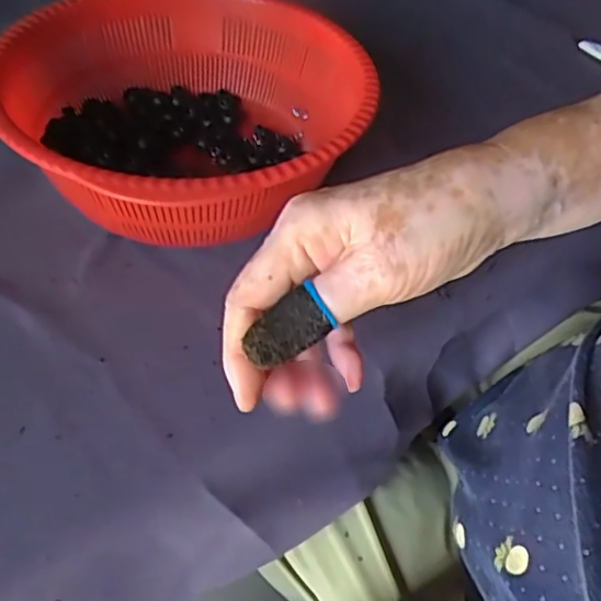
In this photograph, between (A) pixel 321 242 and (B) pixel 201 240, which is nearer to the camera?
(A) pixel 321 242

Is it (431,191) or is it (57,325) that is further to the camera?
(57,325)

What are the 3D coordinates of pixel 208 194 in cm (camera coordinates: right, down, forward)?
(-4.6, -5.3, 34.1)

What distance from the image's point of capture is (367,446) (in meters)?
0.431

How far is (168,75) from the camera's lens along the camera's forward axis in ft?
1.738

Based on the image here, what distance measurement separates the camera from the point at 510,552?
31.3 centimetres

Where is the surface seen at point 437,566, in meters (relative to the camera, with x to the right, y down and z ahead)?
(0.084, 0.163, 0.415)

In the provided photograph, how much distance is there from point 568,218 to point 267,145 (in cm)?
24.6

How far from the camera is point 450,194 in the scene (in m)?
0.252

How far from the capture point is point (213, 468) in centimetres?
34.1

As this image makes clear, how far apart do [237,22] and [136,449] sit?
34.5 cm

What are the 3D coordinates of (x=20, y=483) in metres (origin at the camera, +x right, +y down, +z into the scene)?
(-0.134, 0.087, 0.326)

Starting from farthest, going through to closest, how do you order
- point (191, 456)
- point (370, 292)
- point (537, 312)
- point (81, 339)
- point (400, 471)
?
1. point (537, 312)
2. point (400, 471)
3. point (81, 339)
4. point (191, 456)
5. point (370, 292)

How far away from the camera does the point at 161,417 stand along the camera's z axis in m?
0.354

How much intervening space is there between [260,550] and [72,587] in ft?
0.361

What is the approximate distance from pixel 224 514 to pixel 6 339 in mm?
158

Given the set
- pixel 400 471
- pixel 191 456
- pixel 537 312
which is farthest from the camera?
pixel 537 312

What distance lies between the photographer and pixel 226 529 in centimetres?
35.7

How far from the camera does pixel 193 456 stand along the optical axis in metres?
0.339

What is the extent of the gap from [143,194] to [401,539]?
26.9 cm

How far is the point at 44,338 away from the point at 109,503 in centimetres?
11.3

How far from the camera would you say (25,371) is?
14.65 inches

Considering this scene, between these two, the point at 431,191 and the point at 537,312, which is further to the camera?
the point at 537,312
